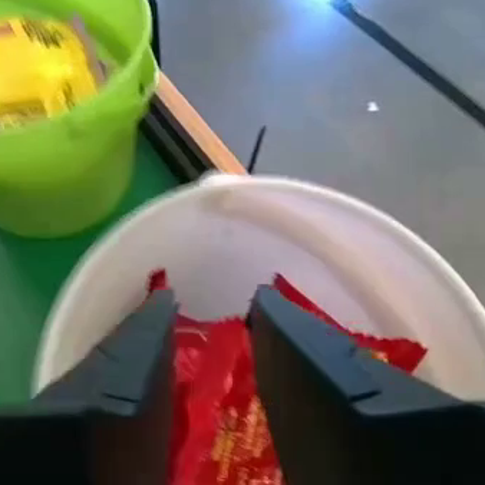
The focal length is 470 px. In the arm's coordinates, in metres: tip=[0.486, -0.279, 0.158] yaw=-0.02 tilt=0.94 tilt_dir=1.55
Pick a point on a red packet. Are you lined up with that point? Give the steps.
Red packet: at (211, 398)
Going straight down, the gripper lands at: (207, 369)
Offset right in the image ~ 0.001 m
Offset up in the image ~ -0.009 m
Image right, in the arm's axes = (cos(yaw), sin(yaw)) = (cos(-0.02), sin(-0.02)) = (1.000, -0.020)
Image up, in the arm's axes = (-sin(yaw), cos(yaw)) = (0.020, 1.000)
Move = offset right * image right + offset up * image up = 0.001 * (1.000, -0.020) + (-0.009) * (0.020, 1.000) = (0.001, -0.009) m
Target = tip + move = (0.486, -0.279) + (0.001, -0.009) = (0.487, -0.288) m
Distance to move = sqrt(0.001**2 + (-0.009)**2) = 0.009 m
Lined up (within 0.02 m)? 0.009 < 0.02, so yes
